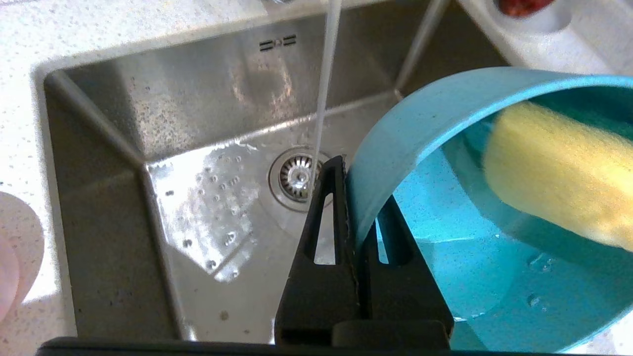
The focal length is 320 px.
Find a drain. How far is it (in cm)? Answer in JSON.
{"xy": [291, 168], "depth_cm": 52.2}
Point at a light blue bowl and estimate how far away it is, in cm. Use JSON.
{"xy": [570, 290], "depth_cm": 14.3}
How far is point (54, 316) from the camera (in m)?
0.228
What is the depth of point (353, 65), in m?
0.482
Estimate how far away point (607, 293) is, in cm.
13.4
